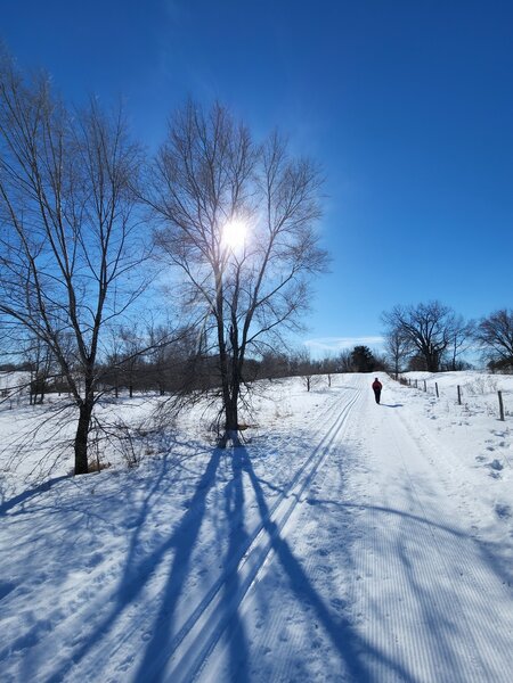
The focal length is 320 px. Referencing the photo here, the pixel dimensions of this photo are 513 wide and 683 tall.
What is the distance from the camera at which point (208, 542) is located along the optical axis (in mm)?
3859

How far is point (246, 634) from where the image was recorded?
2.49m

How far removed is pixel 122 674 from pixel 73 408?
256 inches

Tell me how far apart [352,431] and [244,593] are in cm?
819

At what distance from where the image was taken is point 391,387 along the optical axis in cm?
3375

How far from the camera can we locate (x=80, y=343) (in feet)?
25.0

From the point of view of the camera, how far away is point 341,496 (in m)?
5.13

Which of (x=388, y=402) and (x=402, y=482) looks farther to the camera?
(x=388, y=402)

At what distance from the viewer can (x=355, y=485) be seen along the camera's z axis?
560 cm

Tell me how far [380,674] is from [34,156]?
10326mm

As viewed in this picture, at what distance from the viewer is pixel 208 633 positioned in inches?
98.7

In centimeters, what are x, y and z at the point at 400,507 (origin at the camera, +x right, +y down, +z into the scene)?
(212, 243, 464)

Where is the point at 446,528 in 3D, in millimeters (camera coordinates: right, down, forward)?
(2422, 2393, 4031)

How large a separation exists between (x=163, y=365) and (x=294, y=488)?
4.70 m

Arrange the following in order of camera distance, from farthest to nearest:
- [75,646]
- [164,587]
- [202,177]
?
1. [202,177]
2. [164,587]
3. [75,646]

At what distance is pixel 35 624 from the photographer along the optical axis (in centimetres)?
262

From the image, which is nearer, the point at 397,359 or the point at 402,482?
the point at 402,482

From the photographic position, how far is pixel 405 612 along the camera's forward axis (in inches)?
105

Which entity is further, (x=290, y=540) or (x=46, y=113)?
(x=46, y=113)

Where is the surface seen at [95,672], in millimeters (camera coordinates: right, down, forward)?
(-1118, 2295, 2189)

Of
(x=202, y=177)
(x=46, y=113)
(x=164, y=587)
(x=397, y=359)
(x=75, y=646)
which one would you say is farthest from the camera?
(x=397, y=359)

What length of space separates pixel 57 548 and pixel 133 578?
129cm

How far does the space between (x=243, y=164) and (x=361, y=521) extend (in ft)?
35.0
